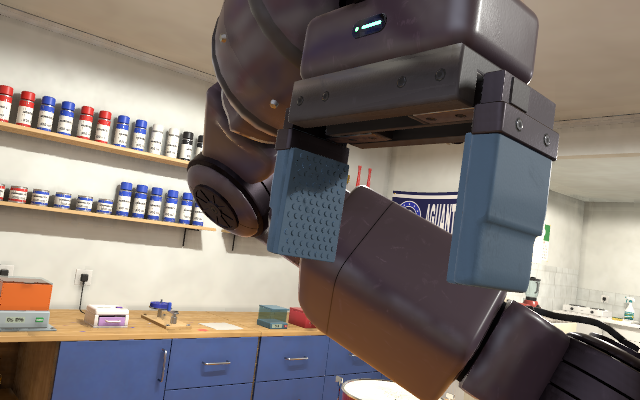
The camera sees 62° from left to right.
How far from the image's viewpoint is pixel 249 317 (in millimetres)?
3307

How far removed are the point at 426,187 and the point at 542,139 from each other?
399.4 cm

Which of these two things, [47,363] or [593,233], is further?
[593,233]

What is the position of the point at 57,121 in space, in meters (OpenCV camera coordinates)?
(-1.365, -0.408, 2.774)

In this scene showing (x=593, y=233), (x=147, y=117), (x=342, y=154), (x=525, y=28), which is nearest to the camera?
(x=525, y=28)

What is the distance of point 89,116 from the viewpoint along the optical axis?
2803 millimetres

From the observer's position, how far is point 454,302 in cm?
43.7

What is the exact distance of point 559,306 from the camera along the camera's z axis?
644.7 centimetres

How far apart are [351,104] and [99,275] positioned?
3.01m

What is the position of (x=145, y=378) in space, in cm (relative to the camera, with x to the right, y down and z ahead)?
(-80.3, 82.1, 245.5)

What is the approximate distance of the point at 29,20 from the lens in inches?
105.16

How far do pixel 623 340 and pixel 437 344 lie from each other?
0.17 m

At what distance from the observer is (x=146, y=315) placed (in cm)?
283.2

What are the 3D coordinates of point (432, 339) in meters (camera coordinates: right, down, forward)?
(0.091, 0.112, 0.429)

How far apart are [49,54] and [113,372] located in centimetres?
163.0

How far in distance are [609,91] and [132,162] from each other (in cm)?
258.5

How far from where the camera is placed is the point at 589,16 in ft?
6.44

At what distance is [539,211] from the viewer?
19.3 cm

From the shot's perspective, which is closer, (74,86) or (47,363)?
(47,363)

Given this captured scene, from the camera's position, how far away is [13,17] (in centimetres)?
262.9

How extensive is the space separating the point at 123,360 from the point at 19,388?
606mm

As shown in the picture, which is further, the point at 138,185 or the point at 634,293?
the point at 634,293

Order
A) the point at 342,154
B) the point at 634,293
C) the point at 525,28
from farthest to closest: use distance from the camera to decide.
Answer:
the point at 634,293 > the point at 342,154 > the point at 525,28
